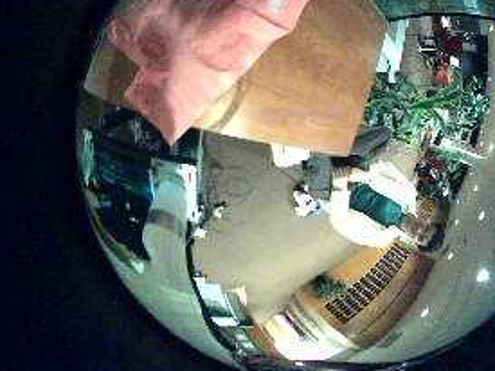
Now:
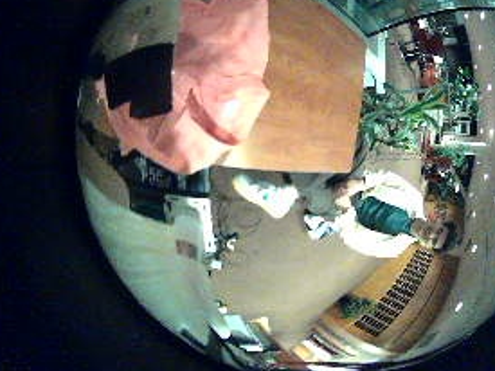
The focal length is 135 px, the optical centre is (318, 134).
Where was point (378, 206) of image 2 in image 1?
[373, 194]
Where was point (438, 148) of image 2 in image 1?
[436, 150]
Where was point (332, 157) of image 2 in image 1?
[331, 138]
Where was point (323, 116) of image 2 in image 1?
[329, 92]
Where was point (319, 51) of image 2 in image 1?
[336, 22]
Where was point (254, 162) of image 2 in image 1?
[251, 132]
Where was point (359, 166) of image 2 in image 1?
[357, 151]
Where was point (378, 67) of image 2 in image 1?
[394, 54]
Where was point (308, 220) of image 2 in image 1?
[297, 197]
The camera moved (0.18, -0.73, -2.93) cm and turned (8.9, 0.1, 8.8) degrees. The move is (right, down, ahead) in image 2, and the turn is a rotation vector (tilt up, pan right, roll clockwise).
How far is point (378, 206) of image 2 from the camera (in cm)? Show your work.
Same point in image 1: (373, 194)
Lens distortion: too large to triangulate
Depth ≈ 73.5 cm
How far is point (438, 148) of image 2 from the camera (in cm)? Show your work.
Same point in image 1: (436, 150)
Lens distortion: too large to triangulate
Depth ≈ 338.8 cm
